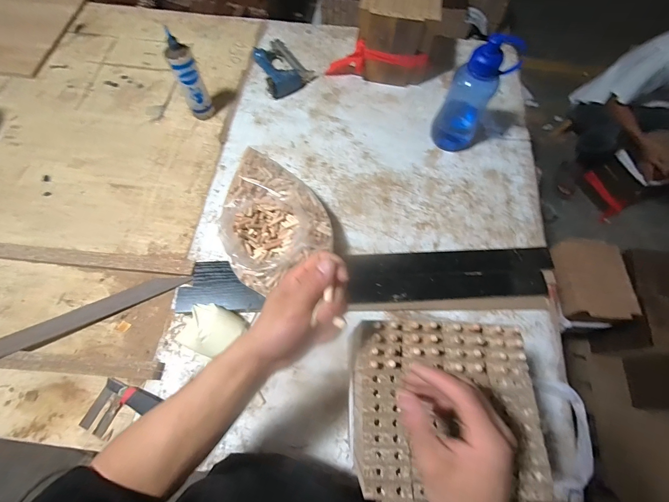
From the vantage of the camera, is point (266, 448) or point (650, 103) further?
point (650, 103)

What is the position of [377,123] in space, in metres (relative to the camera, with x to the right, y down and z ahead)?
(0.117, -0.350, 0.845)

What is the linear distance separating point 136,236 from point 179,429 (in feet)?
1.813

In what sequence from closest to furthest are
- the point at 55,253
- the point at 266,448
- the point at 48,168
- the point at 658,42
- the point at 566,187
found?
1. the point at 266,448
2. the point at 55,253
3. the point at 48,168
4. the point at 658,42
5. the point at 566,187

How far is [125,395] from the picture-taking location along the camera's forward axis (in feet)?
1.864

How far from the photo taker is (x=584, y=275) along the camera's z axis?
0.953 meters

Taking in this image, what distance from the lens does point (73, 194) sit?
2.447 feet

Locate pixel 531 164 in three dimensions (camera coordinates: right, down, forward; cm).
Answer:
(51.2, -22.5, 80.1)

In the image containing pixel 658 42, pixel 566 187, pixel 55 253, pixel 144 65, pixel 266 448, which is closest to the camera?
pixel 266 448

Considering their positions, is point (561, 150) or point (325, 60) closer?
point (325, 60)

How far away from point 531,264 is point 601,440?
4.475ft

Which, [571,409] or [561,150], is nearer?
[571,409]

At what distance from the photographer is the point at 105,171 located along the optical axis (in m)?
0.773

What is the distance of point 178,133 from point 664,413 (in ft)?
6.850

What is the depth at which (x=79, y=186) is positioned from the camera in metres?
0.758

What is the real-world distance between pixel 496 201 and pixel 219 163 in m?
0.702

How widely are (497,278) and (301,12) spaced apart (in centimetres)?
202.2

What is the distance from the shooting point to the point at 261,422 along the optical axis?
0.566m

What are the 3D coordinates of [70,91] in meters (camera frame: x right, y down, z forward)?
(-0.713, -0.430, 0.832)

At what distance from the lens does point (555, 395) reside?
603 mm

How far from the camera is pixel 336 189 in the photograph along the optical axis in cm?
76.7

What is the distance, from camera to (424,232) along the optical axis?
72.5cm

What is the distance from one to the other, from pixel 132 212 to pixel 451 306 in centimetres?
76.9
